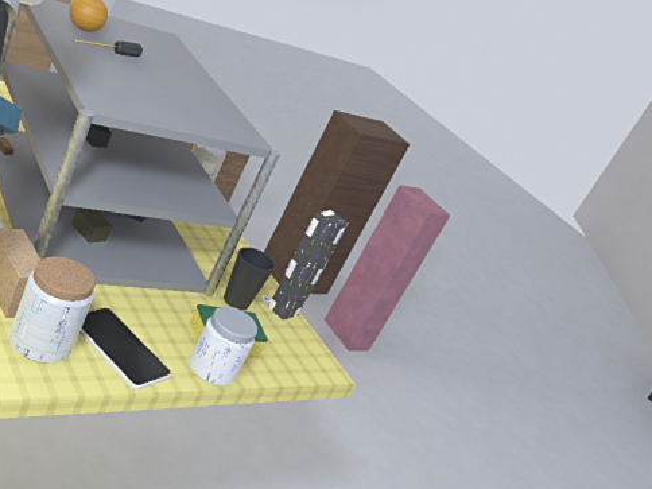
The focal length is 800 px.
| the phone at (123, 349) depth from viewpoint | 4 ft |
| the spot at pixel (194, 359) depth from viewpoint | 4 ft |
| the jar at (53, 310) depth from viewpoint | 3 ft |
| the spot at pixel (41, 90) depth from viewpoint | 4 ft |
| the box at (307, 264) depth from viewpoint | 4 ft |
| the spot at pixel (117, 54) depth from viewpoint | 4 ft |
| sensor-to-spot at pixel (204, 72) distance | 5 ft |
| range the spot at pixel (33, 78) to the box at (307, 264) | 2 ft |
